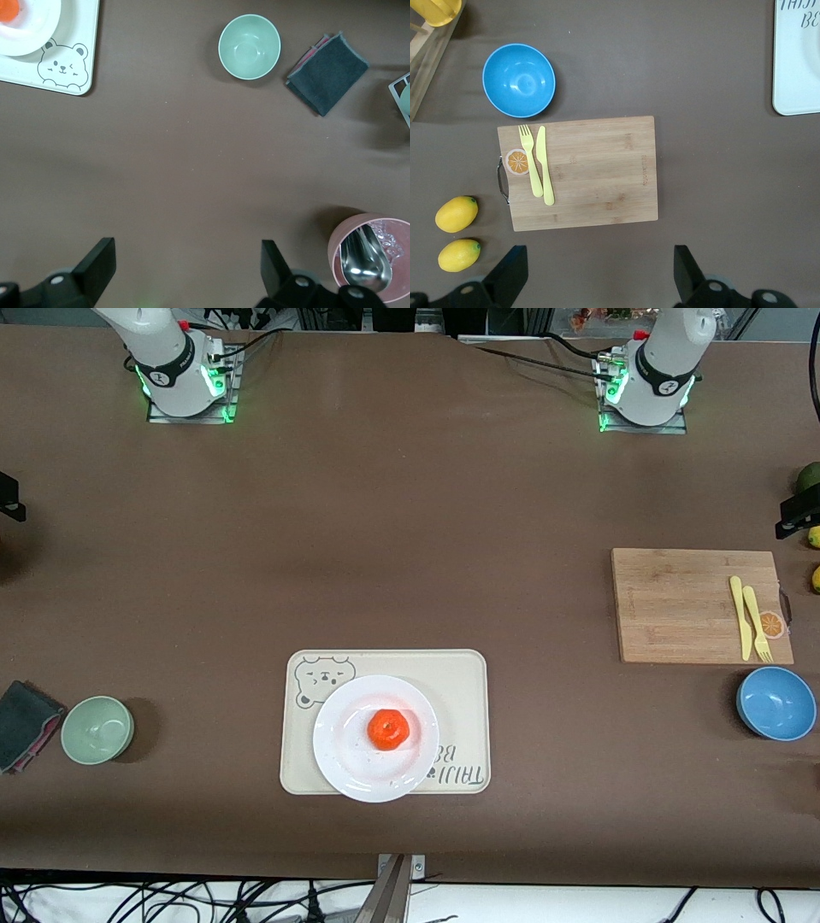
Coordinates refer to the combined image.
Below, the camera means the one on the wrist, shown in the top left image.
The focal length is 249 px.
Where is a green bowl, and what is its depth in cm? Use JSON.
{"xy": [248, 46], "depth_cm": 51.9}
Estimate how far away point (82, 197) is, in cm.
60.6
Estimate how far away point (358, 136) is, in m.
0.553
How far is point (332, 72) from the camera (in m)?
0.519
